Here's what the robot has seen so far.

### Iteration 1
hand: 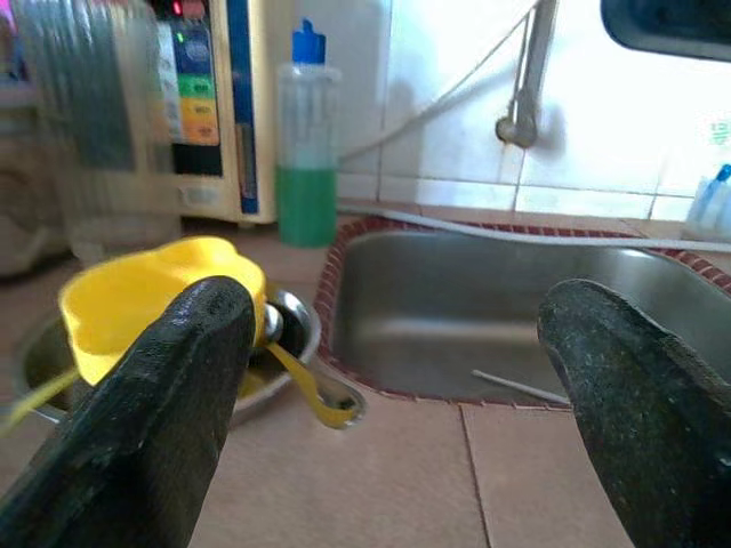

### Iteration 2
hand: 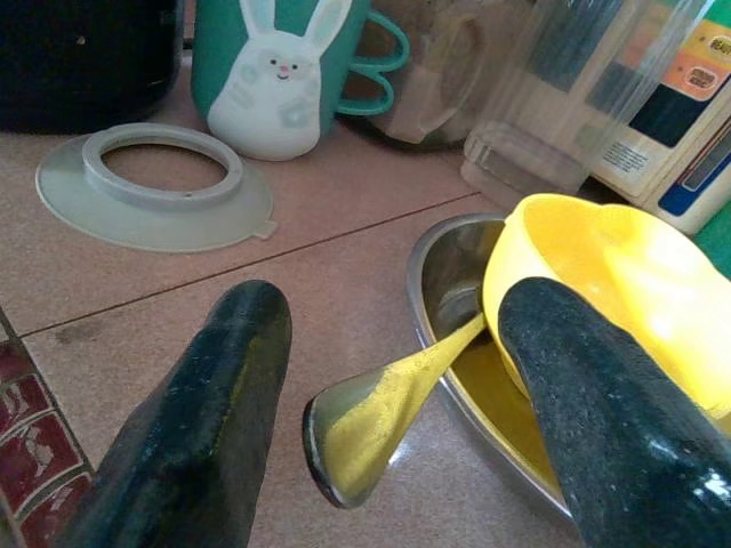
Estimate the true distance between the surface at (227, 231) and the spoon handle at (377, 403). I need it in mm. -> roughly 121 millimetres
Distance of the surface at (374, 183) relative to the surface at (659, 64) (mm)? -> Best guess: 188 millimetres.
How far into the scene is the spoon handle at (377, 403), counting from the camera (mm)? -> That's 107 millimetres.
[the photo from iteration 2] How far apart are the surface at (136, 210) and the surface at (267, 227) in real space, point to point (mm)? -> Estimated: 55 millimetres.
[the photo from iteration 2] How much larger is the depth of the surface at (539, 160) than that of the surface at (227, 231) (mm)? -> I'd say 108 millimetres.
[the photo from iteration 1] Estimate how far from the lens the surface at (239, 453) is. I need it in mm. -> The camera is 228 millimetres from the surface at (239, 453).
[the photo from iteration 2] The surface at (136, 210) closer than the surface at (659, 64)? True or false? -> True.
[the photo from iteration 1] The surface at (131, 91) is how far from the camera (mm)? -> Roughly 353 millimetres.
